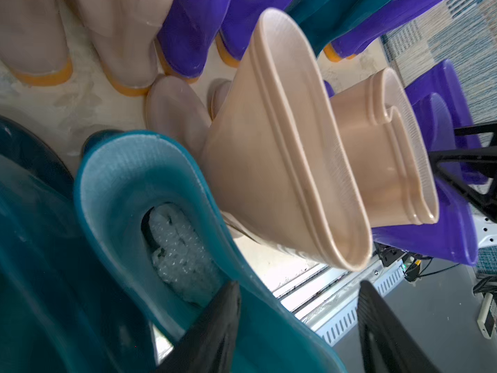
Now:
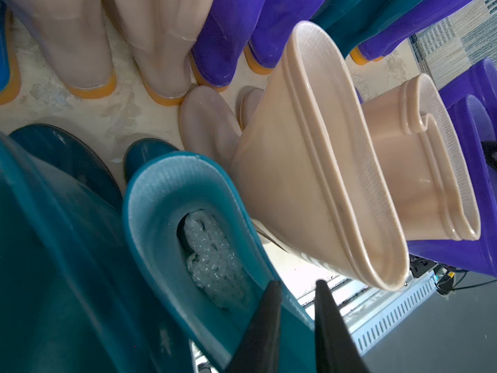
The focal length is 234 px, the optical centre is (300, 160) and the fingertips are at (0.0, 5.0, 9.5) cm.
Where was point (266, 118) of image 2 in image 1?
[235, 105]
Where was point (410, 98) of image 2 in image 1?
[376, 91]
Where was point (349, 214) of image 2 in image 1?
[314, 199]
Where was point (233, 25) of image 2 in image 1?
[201, 12]
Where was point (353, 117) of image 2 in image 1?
[321, 106]
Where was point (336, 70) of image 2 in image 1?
[304, 59]
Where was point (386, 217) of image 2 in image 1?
[351, 202]
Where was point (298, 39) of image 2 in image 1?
[265, 26]
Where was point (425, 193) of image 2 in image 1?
[390, 181]
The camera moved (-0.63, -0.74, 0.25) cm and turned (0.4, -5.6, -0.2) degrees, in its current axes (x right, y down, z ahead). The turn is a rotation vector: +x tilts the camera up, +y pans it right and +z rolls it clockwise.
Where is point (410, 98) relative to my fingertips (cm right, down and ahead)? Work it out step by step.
Same point in image 1: (376, 91)
Lens distortion: small
Corrected for the turn = (376, 91) rotated by (-0.4, 5.6, 0.2) degrees = (402, 91)
Disparity in x = 402 − 410 = -8 px, too small to triangulate
Depth ≈ 20.2 cm
Right of the camera ≈ 9.5 cm
Down from the camera ≈ -5.0 cm
Offset = (right, down, depth) − fingertips = (9.5, -5.0, 20.2) − (0.0, 5.0, 9.5) = (9.5, -10.0, 10.7) cm
Between the fingers? no
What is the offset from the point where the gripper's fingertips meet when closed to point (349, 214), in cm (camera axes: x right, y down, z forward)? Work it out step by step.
Same point in image 1: (314, 199)
Lens distortion: small
Corrected for the turn = (314, 199) rotated by (-0.4, 5.6, 0.2) degrees = (337, 201)
Disparity in y = 201 − 214 = -13 px
Pixels from centre = 201 − 160 = 41 px
Depth = (focal length × move down − pixels from centre × move ahead) ÷ disparity = (234 × (-0.74) − 41 × 0.25) ÷ (-13) = (-173.16 − 10.25) ÷ (-13) = -183.41 ÷ (-13) = 14.1 cm
Right of the camera ≈ 2.9 cm
Down from the camera ≈ 3.1 cm
Offset = (right, down, depth) − fingertips = (2.9, 3.1, 14.1) − (0.0, 5.0, 9.5) = (2.9, -1.9, 4.6) cm
Between the fingers? no
